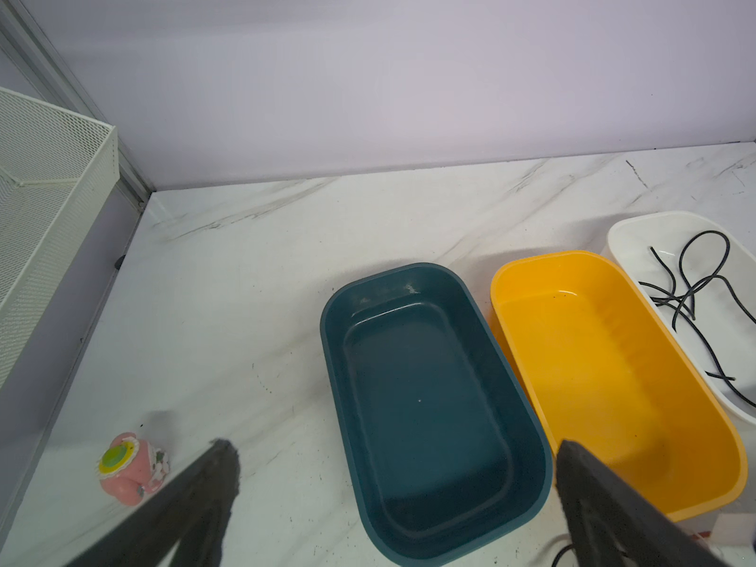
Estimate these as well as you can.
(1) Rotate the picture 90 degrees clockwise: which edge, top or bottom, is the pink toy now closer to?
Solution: Top.
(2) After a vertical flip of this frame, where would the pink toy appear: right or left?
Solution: Left.
